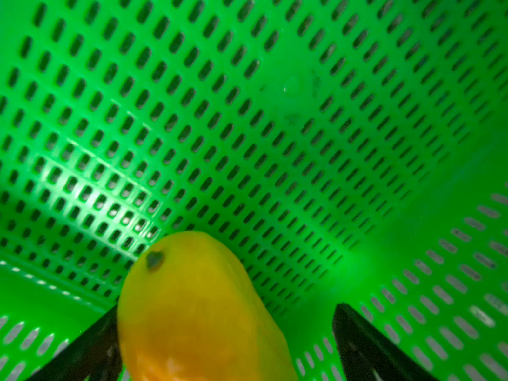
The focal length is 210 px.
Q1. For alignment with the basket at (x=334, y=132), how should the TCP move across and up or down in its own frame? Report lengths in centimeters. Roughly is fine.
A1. Go 4cm right and 7cm up.

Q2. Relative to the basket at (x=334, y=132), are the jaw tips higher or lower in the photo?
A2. In the photo, the jaw tips appear lower than the basket at (x=334, y=132).

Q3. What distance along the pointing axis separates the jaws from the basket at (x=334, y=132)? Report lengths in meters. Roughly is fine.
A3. Approximately 0.04m.

